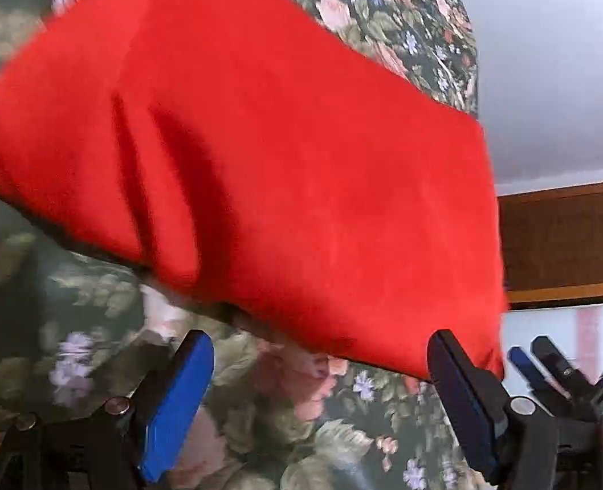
[request] Would you say pixel 121,159 lies more than 7 inches from where the camera is?
[reply] no
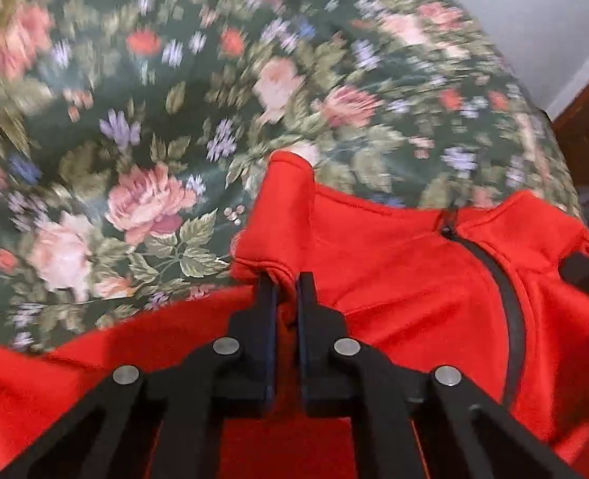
[request] Would you say pixel 109,146 lies more than 3.2 inches from where the camera is?
[reply] yes
